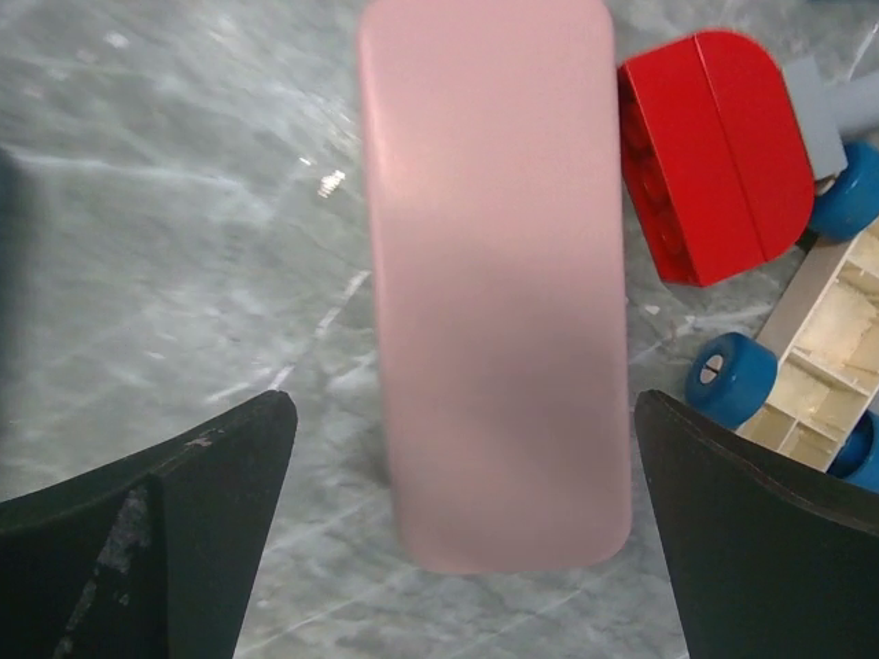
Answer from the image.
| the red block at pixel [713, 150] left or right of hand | right |
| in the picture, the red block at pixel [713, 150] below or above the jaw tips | above |
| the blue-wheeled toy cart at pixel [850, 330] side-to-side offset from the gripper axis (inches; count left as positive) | -4.8 |
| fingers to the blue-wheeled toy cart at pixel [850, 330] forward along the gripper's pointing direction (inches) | 1.5 |
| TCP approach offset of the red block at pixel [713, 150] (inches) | 2.2 |
